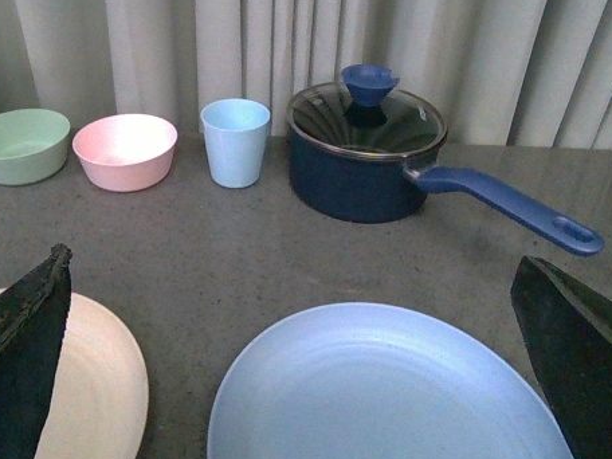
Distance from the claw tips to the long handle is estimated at 15 inches.
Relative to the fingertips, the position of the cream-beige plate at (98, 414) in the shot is lower.
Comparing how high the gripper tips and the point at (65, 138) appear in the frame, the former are lower.
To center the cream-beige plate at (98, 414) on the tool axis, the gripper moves 4 inches left and 10 inches down.
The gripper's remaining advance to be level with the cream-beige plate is 6 inches.
